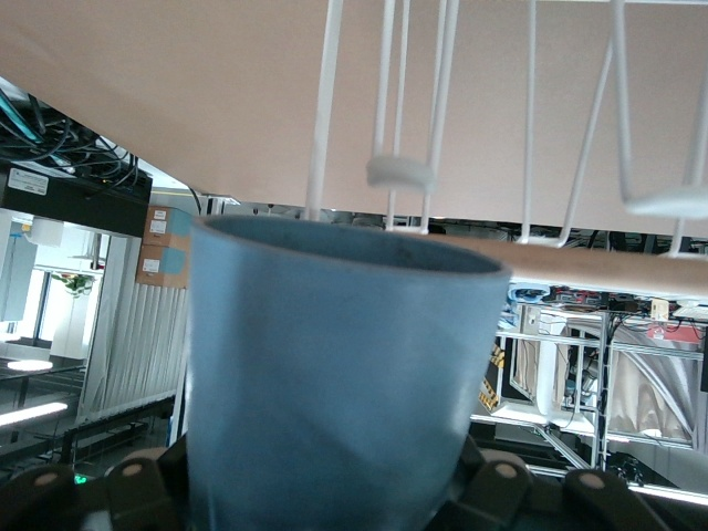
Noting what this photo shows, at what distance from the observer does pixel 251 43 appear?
338 mm

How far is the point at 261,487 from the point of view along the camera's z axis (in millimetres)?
91

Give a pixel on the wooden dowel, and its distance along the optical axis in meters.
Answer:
(575,262), 0.153 meters

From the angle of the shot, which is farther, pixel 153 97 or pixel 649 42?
pixel 153 97

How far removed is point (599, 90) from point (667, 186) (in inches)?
11.53

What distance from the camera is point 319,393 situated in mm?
83

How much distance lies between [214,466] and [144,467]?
0.03m

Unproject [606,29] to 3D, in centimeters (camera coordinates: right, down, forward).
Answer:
(16.2, -15.7, 27.7)

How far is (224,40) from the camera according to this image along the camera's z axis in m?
0.34

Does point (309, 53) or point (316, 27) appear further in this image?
point (309, 53)

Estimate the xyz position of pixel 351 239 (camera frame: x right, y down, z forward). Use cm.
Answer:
(-0.2, -1.0, 13.3)

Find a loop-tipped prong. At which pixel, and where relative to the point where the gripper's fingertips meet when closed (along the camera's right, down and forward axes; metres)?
(401,173), offset (0.032, -0.111, 0.051)

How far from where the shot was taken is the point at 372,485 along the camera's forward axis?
9.1cm

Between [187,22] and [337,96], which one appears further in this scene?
[337,96]

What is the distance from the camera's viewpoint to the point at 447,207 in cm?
77.4

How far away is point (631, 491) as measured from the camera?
98 millimetres

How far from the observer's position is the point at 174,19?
318mm

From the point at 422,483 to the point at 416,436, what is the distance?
1.5 centimetres

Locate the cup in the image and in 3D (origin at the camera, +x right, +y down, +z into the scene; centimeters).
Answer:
(331, 364), at (-0.5, 1.8, 8.1)

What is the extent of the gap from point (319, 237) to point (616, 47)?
0.880 ft
